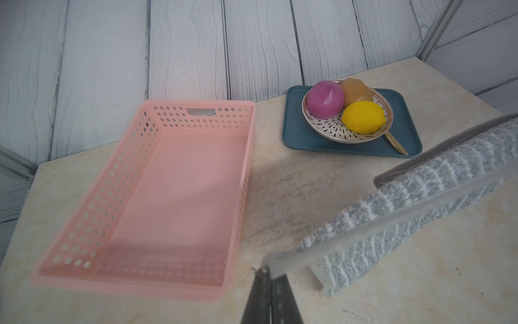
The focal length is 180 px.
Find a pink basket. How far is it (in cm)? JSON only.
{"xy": [148, 239], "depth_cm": 31.3}
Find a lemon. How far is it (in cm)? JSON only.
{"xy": [364, 119], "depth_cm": 37.5}
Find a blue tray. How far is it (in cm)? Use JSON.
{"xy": [301, 137], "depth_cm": 41.1}
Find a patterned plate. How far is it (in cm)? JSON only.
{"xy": [331, 128], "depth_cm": 41.2}
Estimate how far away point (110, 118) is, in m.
0.435
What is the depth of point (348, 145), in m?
0.396
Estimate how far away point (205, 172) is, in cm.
37.6
